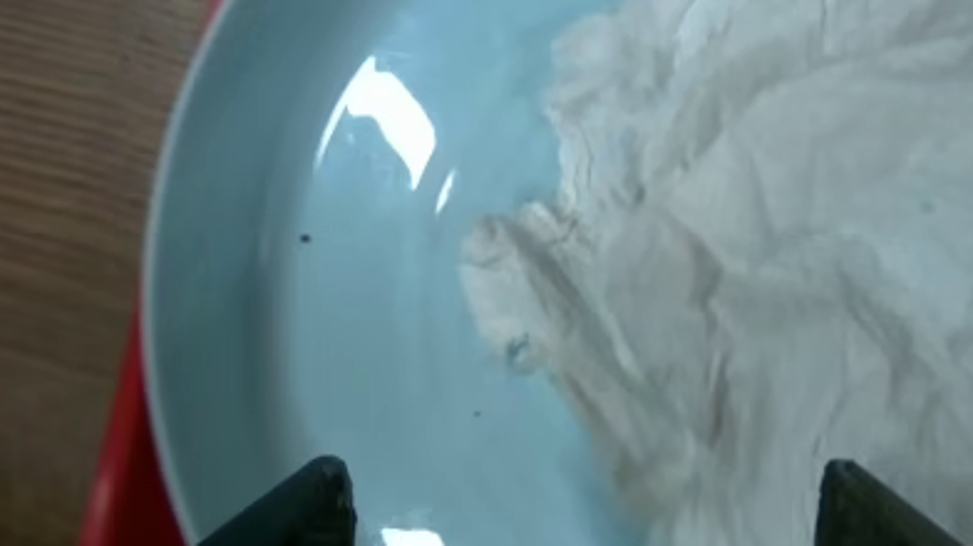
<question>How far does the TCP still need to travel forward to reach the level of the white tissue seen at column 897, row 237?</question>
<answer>about 0.038 m</answer>
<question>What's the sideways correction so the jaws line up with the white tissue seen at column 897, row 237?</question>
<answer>right 0.048 m</answer>
